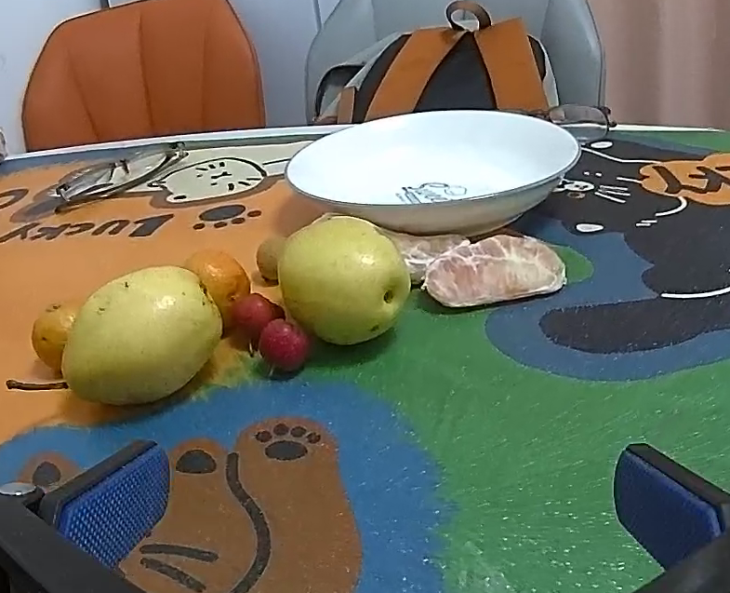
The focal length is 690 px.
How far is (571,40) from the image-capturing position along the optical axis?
0.894m

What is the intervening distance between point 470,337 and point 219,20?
1.087 m

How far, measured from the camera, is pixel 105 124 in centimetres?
126.8

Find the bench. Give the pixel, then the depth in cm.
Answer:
(696, 411), 26.6 cm

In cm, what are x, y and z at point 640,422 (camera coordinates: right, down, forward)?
(11.3, 5.2, 26.8)

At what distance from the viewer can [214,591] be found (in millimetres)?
222

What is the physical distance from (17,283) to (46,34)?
3.251 ft

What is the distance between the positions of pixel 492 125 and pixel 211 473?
1.225 ft

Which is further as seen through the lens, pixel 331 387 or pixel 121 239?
pixel 121 239

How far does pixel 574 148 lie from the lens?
1.482 ft

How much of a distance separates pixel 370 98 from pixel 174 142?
12.02 inches

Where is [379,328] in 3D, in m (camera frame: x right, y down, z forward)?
(0.007, 0.015, 0.327)

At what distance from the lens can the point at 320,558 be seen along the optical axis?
23.2cm

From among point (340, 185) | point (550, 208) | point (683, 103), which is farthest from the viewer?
point (683, 103)

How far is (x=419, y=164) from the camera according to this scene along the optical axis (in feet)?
1.767

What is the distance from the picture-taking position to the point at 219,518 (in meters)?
0.254

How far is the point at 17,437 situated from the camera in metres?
0.310

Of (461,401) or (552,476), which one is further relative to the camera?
(461,401)
